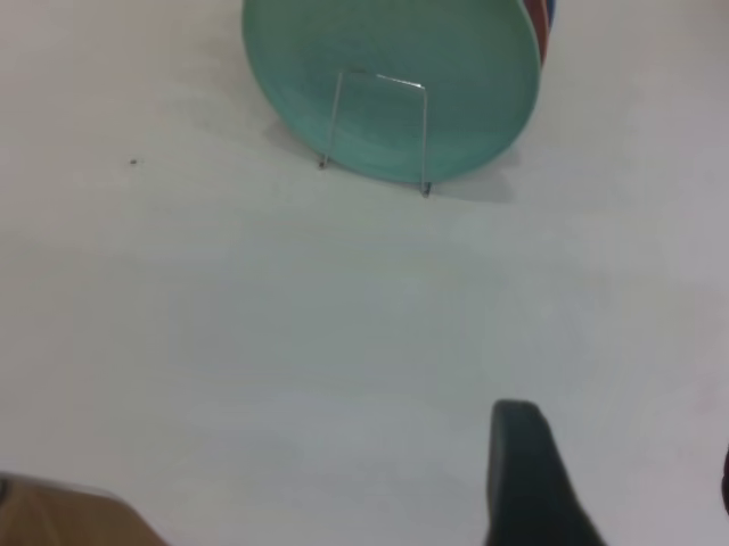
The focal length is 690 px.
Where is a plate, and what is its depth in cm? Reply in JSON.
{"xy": [387, 47], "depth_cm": 51.1}
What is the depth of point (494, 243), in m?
0.516
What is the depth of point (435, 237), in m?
0.517
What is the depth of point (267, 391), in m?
0.450
